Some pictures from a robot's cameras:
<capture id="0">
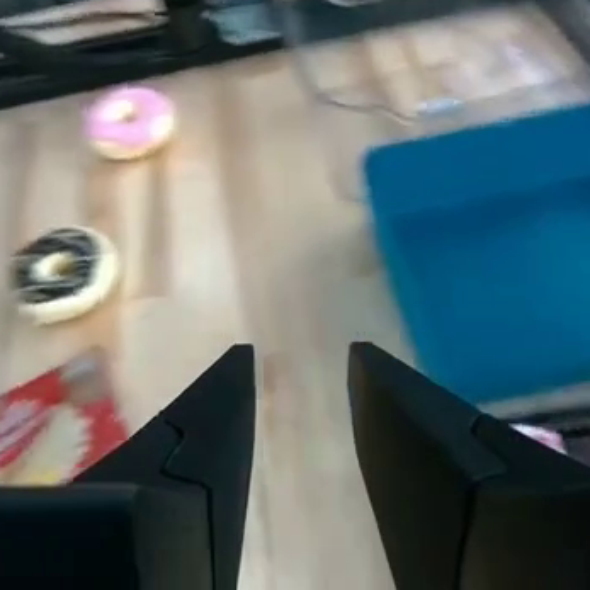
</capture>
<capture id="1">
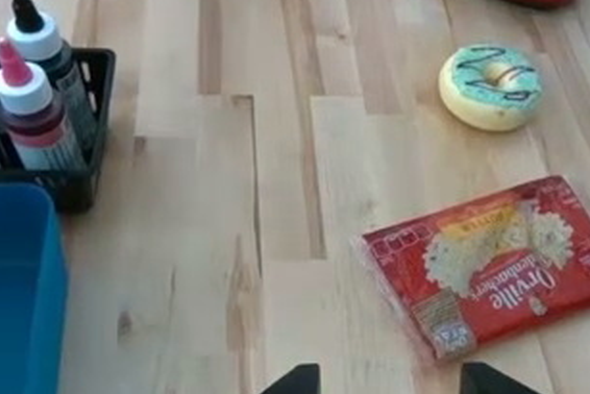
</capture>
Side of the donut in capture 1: right.
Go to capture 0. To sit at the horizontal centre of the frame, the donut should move right.
